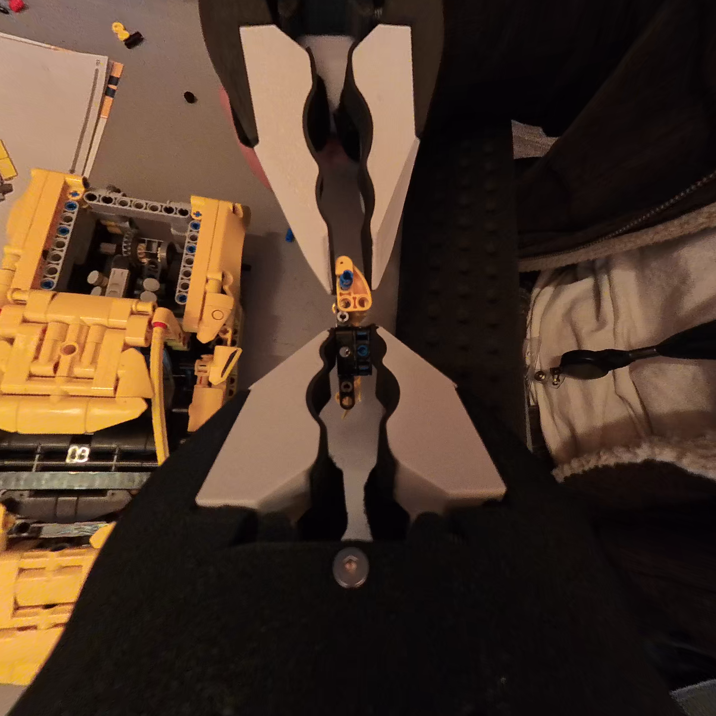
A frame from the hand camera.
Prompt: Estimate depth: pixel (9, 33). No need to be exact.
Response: 23 cm.

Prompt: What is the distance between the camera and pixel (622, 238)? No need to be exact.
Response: 23 cm.

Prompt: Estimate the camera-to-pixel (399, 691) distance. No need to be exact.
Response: 4 cm.

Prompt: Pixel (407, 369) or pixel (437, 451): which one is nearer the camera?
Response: Pixel (437, 451).

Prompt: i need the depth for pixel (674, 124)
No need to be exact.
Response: 19 cm.

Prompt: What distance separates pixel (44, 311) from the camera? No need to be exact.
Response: 13 cm.

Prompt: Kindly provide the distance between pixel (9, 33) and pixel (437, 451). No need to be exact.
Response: 43 cm.

